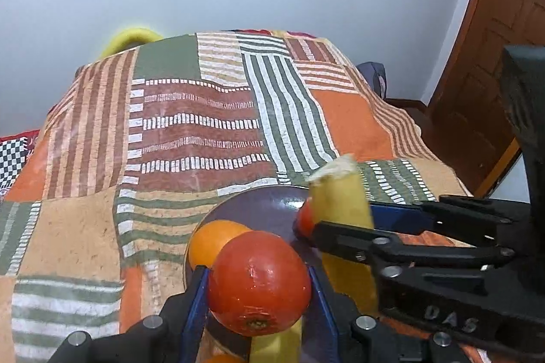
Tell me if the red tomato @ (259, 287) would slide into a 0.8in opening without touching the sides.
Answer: No.
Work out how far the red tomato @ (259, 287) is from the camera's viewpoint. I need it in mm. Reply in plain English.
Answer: The camera sees the red tomato @ (259, 287) at a depth of 94mm.
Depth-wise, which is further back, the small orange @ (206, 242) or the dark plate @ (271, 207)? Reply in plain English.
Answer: Of the small orange @ (206, 242) and the dark plate @ (271, 207), the more remote from the camera is the dark plate.
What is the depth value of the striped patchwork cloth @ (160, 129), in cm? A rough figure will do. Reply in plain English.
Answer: The camera is separated from the striped patchwork cloth @ (160, 129) by 33cm.
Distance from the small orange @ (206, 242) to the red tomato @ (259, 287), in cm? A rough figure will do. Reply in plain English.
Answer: The estimated distance from the small orange @ (206, 242) to the red tomato @ (259, 287) is 11cm.
